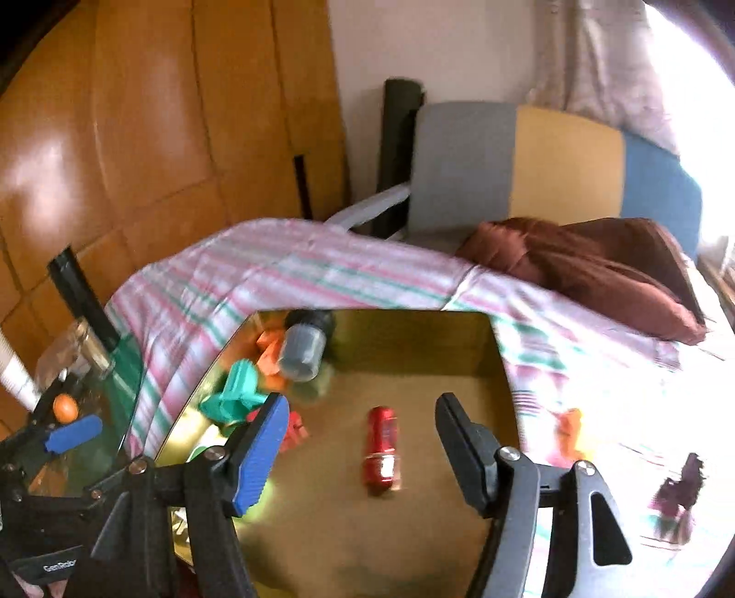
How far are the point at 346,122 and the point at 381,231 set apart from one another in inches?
27.28

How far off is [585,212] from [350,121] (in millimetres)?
1173

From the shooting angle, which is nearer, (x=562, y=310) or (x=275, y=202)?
(x=562, y=310)

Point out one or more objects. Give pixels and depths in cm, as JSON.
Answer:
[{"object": "red cylinder", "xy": [381, 449], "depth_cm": 20.6}, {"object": "tray", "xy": [413, 528], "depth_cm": 16.9}]

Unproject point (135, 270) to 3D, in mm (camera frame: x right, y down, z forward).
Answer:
(-715, -159, 672)

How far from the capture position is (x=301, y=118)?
39.36 inches

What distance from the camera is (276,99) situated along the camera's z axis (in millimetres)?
854

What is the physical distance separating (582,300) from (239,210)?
3.571 ft

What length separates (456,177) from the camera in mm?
849

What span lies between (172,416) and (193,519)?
29.1 centimetres

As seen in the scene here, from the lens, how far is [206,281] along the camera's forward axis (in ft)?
1.728

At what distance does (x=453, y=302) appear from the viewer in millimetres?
373

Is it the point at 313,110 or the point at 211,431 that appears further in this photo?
the point at 313,110

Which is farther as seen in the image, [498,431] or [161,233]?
[161,233]

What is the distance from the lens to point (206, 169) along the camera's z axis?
0.772 m

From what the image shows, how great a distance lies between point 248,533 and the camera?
170 mm

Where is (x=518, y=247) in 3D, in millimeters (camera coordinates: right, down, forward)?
(262, -122, 406)

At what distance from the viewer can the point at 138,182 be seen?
58.2 cm
